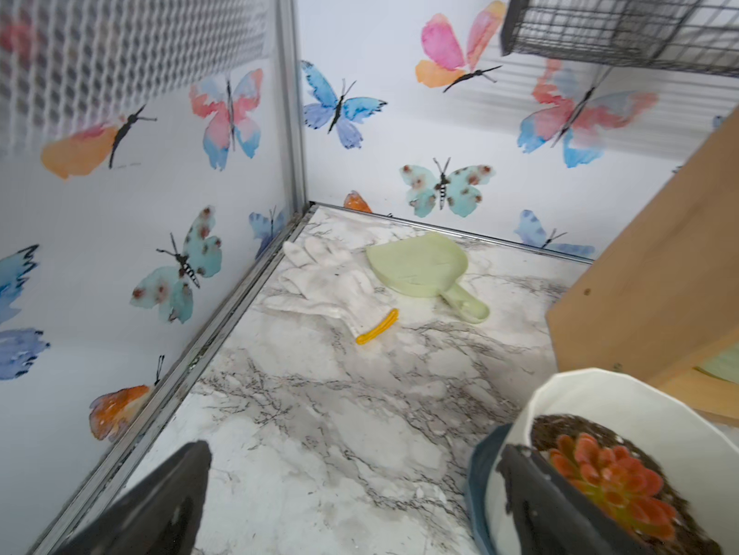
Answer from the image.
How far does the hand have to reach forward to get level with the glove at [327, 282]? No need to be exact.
31cm
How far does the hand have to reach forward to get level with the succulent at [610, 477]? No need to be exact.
6cm
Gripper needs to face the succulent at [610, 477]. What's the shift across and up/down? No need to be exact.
right 16cm, down 10cm
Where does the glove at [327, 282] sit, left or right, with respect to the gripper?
left
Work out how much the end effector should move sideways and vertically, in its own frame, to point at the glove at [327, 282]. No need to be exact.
left 4cm, down 10cm
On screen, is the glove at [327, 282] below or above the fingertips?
above
